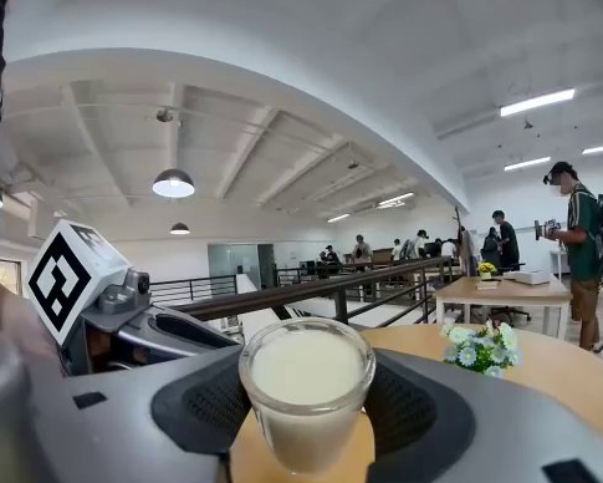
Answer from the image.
Q: Give me the range from the camera to the cup at 306,396. Report lengths in m. Just the number.
A: 0.06
Q: Give me the range from the camera to the surface at 466,159. Report lengths in m. Just the number.
A: 3.79
Q: Give me the range from the camera to the surface at 165,346. Report lengths in m. Just the number.
A: 0.12
Q: Give me the range from the camera to the surface at 146,243. Report lengths in m. Just the number.
A: 5.01
Q: Give me the range from the camera to the surface at 233,278. Report lengths in m. Just the number.
A: 6.38
